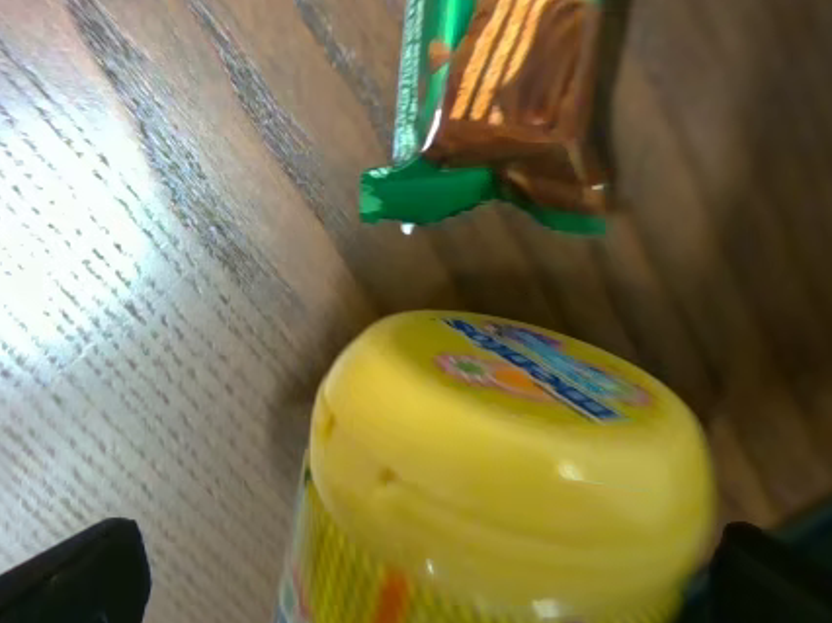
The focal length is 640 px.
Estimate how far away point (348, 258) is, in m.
0.115
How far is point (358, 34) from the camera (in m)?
0.103
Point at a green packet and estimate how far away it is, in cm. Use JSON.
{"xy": [499, 40], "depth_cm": 8.6}
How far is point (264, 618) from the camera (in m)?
0.139
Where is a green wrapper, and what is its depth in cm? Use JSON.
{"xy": [415, 192], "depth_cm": 9.5}
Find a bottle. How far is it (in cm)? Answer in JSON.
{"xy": [502, 530], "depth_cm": 7.0}
